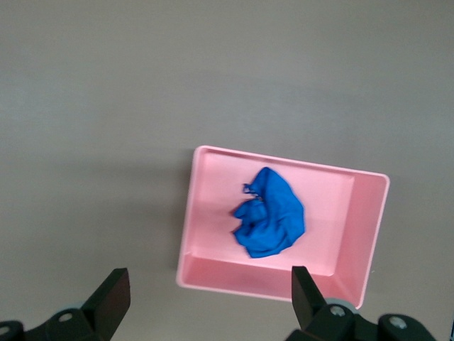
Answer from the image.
- L/R of the blue cloth seen at (272, 217) w.r.t. gripper: Right
- fingertip plane to the blue cloth seen at (272, 217): 35 centimetres
